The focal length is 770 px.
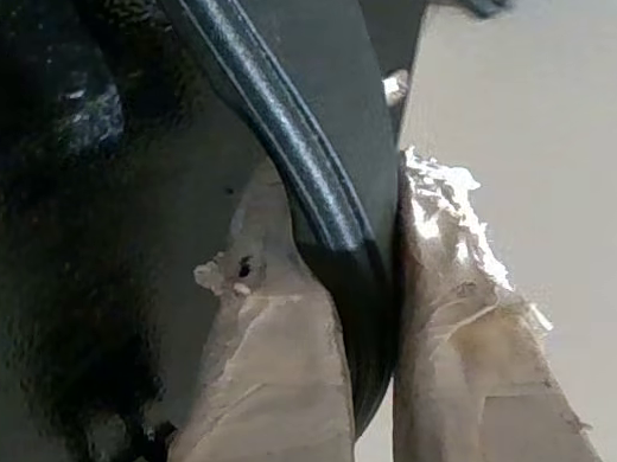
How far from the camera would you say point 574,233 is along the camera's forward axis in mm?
432

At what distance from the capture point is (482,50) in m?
0.468

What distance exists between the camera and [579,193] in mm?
434

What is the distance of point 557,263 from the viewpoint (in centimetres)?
43.3

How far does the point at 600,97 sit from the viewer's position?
43.6 cm

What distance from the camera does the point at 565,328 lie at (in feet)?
1.400

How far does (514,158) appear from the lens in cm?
45.2

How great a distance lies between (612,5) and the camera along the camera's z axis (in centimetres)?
44.0
